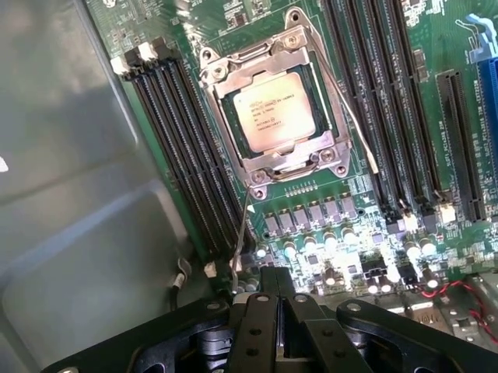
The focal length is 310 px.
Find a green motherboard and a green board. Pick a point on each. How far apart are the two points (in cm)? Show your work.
Green motherboard: at (359, 223), depth ≈ 20.3 cm
Green board: at (227, 26), depth ≈ 18.0 cm
Offset in the image plane ≈ 14.7 cm
Depth offset = 20.3 - 18.0 = 2.3 cm
Total distance = √(offset in the image plane² + depth offset²) = √(14.7² + 2.3²) = 14.9 cm
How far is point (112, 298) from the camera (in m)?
0.157
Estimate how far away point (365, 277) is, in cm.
20.2
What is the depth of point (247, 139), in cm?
19.1
